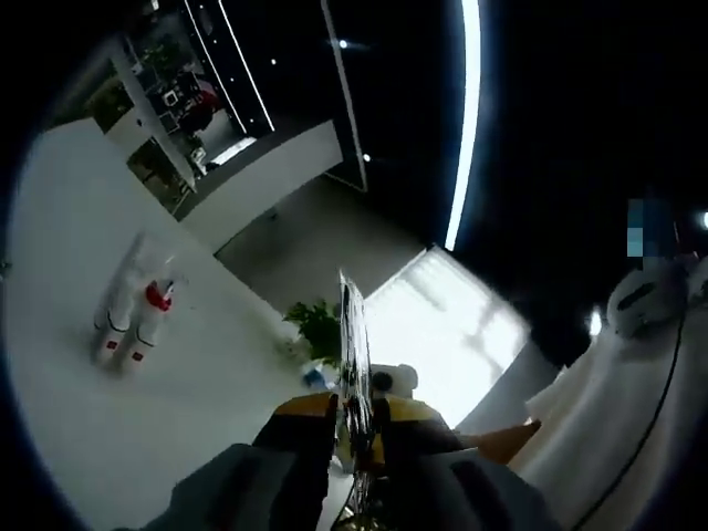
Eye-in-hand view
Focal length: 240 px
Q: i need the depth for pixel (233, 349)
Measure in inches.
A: approximately 23.3in
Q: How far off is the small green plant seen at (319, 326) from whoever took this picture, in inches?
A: approximately 42.3in
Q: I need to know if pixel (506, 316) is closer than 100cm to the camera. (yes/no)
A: no
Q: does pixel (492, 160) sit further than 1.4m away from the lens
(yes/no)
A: yes
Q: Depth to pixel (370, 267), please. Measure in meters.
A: approximately 2.943m
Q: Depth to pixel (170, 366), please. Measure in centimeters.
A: approximately 29.0cm
